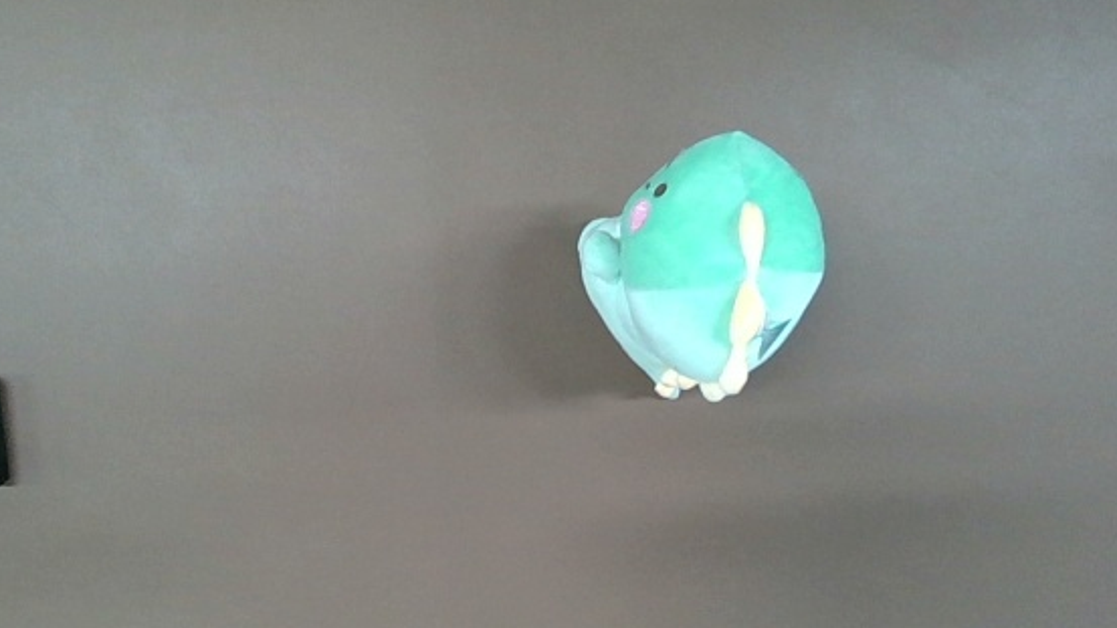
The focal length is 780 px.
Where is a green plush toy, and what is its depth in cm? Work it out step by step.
Position in the image: (701, 275)
Opposite edges: (648, 181), (778, 348)
Apparent size = sqrt((778 - 648)^2 + (348 - 181)^2) = 212 px
Real size ≈ 10.9 cm
Distance from the camera = focal length * real size / apparent size = 780 * 10.9 / 212 = 40.1 cm
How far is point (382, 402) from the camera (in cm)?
57.3
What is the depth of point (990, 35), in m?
0.52
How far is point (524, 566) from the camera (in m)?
0.60
